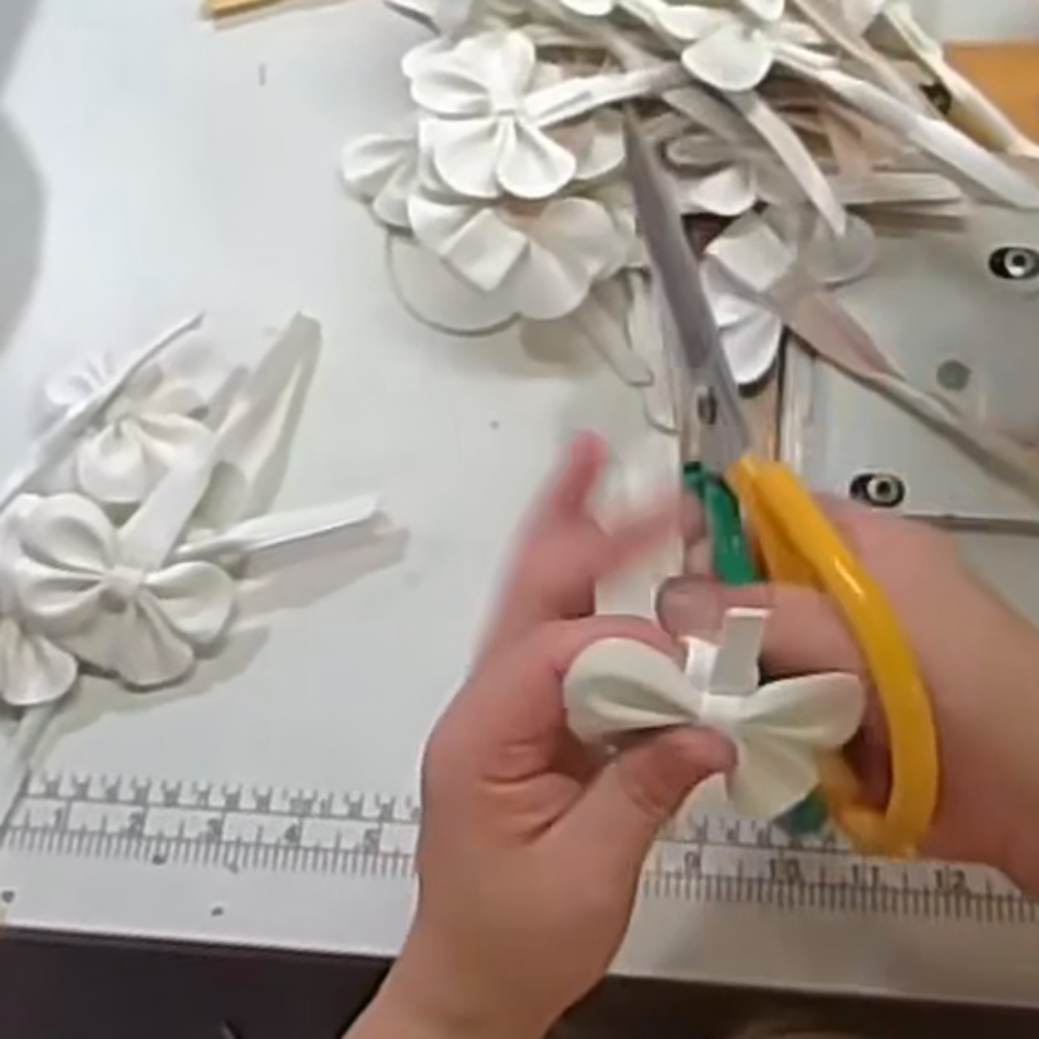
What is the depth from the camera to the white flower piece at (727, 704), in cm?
34.4
